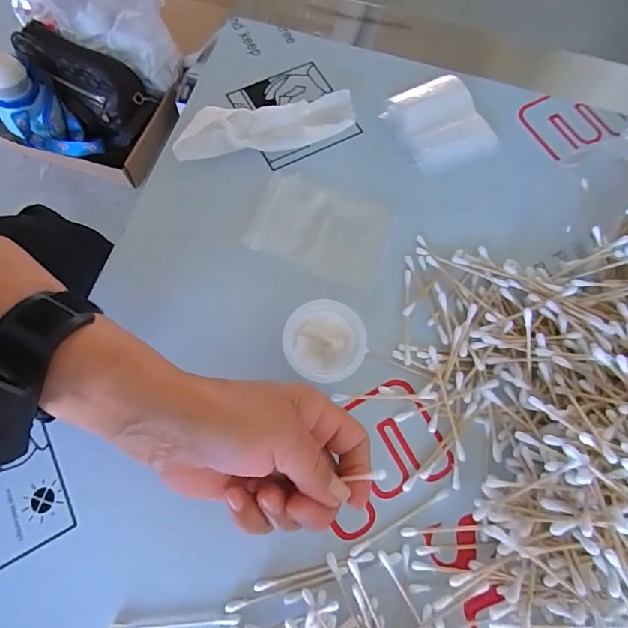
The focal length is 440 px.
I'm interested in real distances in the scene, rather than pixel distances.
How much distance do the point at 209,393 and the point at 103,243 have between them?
0.725 ft

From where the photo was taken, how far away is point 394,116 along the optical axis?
37.0cm

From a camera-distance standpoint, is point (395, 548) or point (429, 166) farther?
point (429, 166)

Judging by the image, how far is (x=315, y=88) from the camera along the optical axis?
1.260 feet

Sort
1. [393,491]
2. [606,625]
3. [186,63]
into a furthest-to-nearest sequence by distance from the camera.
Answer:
1. [186,63]
2. [393,491]
3. [606,625]

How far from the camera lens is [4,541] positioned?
11.02 inches

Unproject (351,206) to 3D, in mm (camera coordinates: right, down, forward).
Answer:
(31, -89, 351)

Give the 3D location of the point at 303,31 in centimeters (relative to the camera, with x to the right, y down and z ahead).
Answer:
(-1.1, -27.8, 40.2)

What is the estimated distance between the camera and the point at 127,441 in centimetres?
23.2

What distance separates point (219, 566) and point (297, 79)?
15.06 inches

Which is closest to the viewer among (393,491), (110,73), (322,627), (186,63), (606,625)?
(606,625)

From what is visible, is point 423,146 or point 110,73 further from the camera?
point 110,73

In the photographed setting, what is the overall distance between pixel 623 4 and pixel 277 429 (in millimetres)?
1500

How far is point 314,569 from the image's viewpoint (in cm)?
28.5

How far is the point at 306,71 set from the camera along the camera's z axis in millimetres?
386

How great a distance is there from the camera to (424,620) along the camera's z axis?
27.8 cm

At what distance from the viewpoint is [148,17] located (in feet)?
2.358

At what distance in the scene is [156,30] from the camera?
29.17 inches

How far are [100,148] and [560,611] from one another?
88.7 cm

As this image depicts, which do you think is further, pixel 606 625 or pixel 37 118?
pixel 37 118

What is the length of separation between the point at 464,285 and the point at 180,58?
791 mm

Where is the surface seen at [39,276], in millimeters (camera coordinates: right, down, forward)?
(-161, -23, 252)

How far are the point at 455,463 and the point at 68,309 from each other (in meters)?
0.257
